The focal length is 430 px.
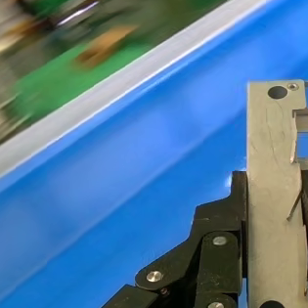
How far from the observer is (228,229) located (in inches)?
4.93

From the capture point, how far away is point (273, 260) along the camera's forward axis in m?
0.139

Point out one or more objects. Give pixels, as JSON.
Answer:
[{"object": "blue tray", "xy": [73, 229]}]

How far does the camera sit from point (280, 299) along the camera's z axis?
0.130 m

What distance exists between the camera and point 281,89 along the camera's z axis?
187 mm

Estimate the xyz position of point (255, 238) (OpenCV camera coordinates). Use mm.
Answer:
(36, 30, 145)

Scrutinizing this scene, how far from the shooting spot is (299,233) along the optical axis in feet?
0.467

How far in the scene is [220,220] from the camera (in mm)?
131

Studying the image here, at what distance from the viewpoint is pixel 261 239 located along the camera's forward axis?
0.144m

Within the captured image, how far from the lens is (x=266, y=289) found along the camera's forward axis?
0.133 meters
